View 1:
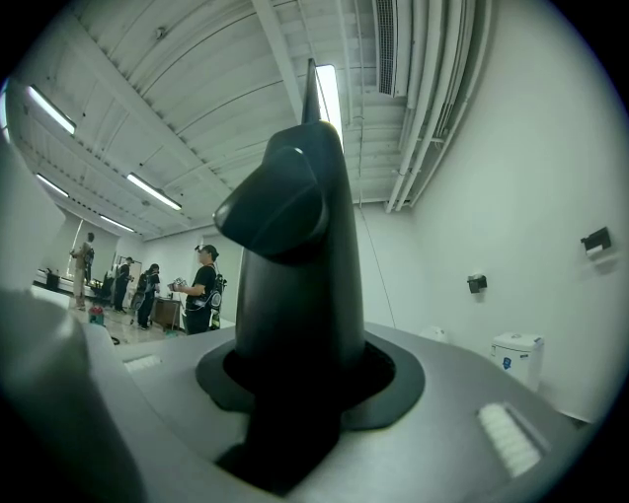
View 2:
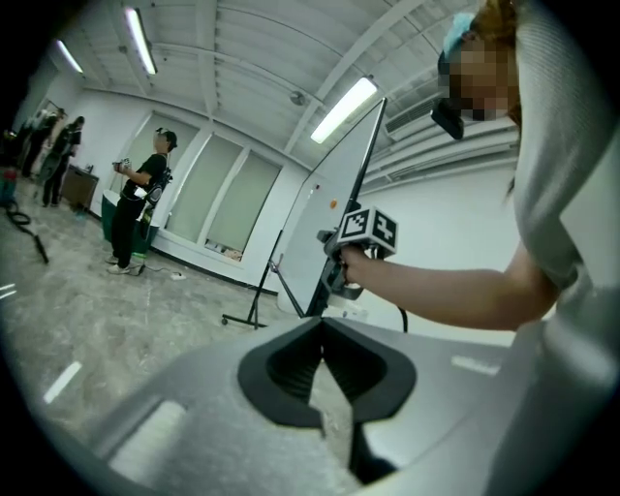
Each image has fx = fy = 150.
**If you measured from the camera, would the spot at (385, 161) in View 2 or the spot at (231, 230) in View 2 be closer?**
the spot at (385, 161) in View 2

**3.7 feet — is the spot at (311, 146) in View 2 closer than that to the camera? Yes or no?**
no

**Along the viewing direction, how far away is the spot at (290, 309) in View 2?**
approx. 7.0 feet

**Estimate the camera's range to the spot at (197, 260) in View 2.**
approx. 6.9 feet

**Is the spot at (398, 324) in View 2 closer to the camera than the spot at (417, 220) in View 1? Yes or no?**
yes

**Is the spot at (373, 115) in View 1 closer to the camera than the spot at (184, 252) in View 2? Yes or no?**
yes

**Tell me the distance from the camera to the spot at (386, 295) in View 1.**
approx. 6.7 feet

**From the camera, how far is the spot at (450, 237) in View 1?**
approx. 4.6 feet

